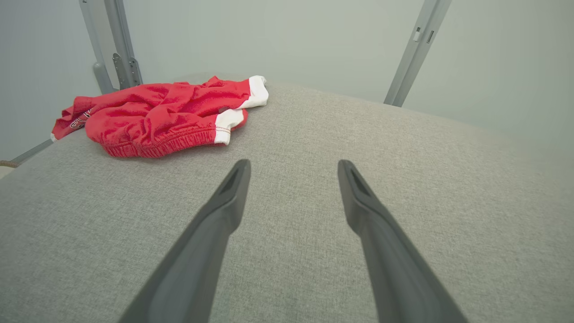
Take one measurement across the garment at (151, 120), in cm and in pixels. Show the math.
Actual size ≈ 25.7 cm
Edges: (51, 131), (246, 110)
Size in the image = sqrt((246 - 51)^2 + (131 - 110)^2) = 196 px
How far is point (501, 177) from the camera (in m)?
0.28
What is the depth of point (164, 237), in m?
0.17
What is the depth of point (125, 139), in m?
0.21
